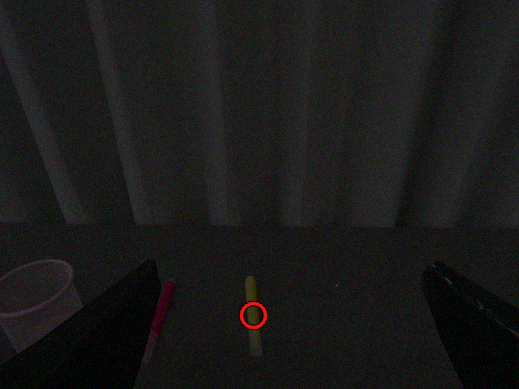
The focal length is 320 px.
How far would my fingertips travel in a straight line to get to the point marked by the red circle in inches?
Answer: 14.2 inches
